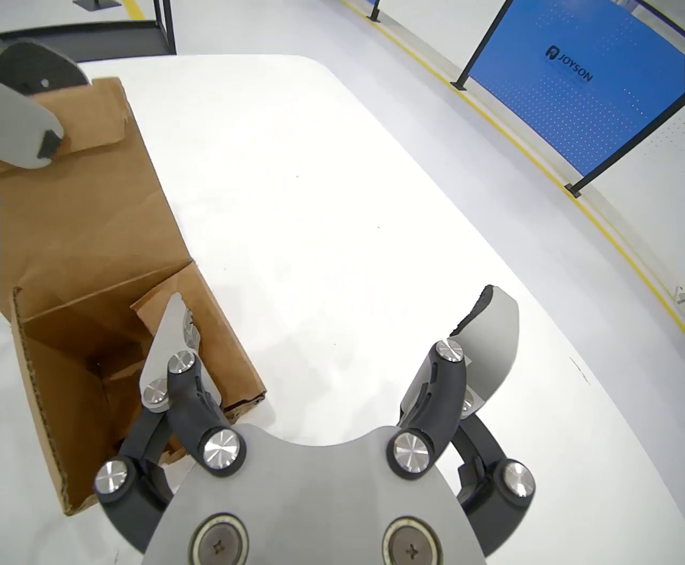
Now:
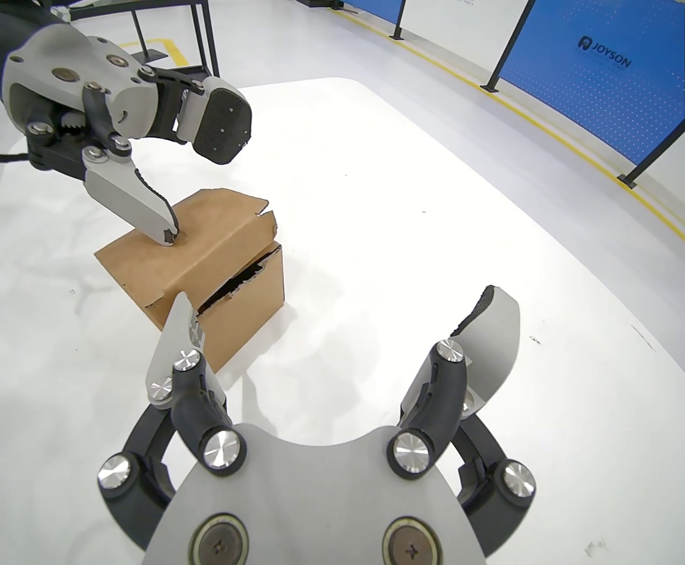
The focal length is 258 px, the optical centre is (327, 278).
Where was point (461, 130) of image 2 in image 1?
[429, 126]
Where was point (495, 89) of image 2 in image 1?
[464, 87]
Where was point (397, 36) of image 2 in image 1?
[374, 18]
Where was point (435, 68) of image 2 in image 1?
[409, 58]
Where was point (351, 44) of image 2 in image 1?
[325, 18]
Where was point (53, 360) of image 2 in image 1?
out of view
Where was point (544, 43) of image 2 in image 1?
[514, 48]
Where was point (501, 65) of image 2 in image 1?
[472, 63]
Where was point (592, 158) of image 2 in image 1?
[544, 166]
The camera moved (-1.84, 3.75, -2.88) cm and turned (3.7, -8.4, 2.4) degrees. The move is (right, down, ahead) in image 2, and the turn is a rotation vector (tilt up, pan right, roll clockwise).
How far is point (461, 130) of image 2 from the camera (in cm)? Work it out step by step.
Same point in image 1: (429, 126)
Lens distortion: too large to triangulate
Depth by eye ≈ 180.3 cm
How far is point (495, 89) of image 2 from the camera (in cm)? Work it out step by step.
Same point in image 1: (464, 87)
Lens distortion: too large to triangulate
Depth by eye ≈ 219.7 cm
